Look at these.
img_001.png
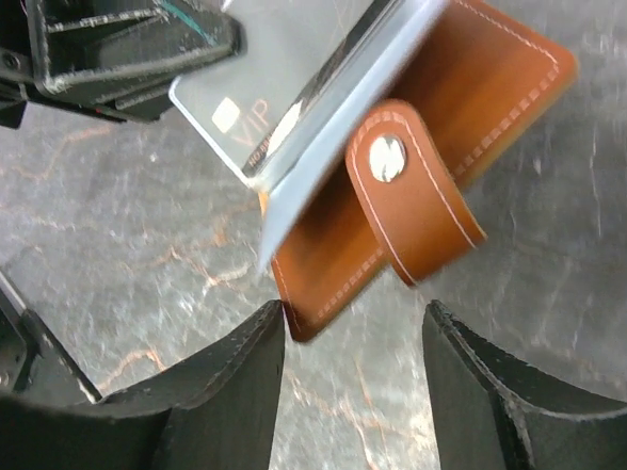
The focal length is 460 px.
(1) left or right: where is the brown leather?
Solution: right
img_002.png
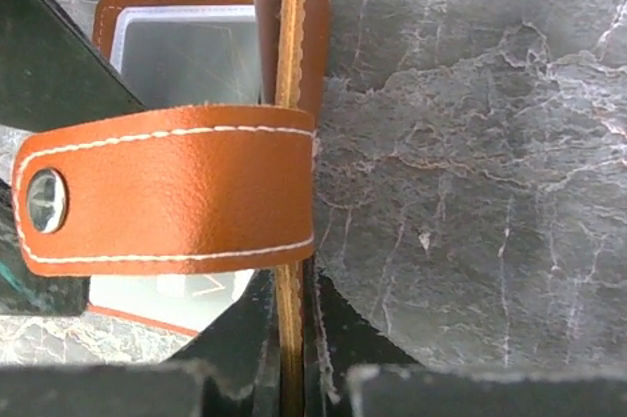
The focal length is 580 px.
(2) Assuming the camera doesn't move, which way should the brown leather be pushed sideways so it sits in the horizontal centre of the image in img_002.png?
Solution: right
